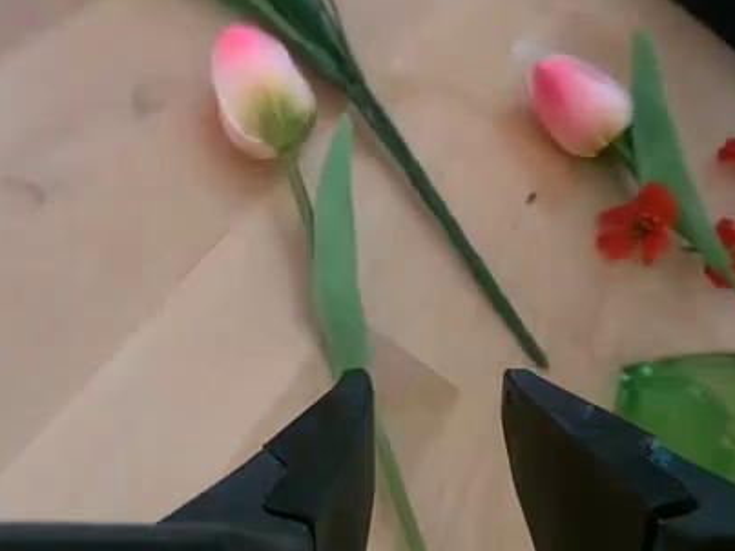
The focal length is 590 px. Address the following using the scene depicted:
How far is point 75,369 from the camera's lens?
16.3 centimetres

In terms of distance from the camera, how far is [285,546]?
0.168 feet

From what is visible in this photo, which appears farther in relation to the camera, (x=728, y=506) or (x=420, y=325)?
(x=420, y=325)

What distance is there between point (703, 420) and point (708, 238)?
0.243 ft

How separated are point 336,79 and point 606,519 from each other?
0.633ft

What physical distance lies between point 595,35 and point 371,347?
0.206 m

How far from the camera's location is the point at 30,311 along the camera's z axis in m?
0.165

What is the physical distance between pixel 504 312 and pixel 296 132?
0.095 m

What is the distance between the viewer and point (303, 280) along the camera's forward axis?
7.63 inches

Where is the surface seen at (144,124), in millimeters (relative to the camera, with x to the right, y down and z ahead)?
(-73, -50, 199)

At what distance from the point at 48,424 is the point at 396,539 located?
4.00 inches

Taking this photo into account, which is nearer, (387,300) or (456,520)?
(456,520)

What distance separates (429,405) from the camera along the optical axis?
0.189m

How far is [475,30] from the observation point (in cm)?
26.5

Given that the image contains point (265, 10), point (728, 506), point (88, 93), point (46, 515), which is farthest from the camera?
point (265, 10)

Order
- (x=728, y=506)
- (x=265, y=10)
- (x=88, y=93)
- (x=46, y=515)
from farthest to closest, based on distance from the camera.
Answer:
(x=265, y=10) > (x=88, y=93) > (x=46, y=515) > (x=728, y=506)

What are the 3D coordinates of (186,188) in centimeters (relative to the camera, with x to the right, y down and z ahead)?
(-5.8, -2.8, 19.4)

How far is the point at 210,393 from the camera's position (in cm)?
17.1

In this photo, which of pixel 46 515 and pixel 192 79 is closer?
pixel 46 515

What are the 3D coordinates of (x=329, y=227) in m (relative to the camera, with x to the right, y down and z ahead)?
(-0.012, -0.016, 0.196)

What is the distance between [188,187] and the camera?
195 millimetres

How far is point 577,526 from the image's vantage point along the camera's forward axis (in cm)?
7.2

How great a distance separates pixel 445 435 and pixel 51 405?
0.115 meters
